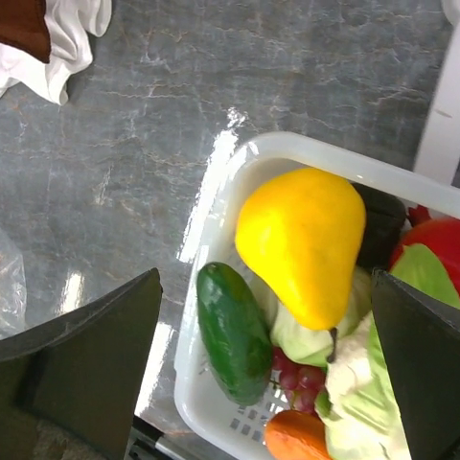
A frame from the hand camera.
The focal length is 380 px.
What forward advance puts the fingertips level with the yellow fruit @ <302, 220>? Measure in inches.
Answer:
1.9
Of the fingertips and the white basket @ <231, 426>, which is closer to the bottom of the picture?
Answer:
the white basket @ <231, 426>
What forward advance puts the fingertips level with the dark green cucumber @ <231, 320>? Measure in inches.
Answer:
1.0
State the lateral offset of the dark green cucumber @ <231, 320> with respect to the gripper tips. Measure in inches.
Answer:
0.8 to the left
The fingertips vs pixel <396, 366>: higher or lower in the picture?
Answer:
higher
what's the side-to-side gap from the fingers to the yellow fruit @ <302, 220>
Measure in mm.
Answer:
19 to the right
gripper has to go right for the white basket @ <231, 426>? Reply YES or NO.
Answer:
NO
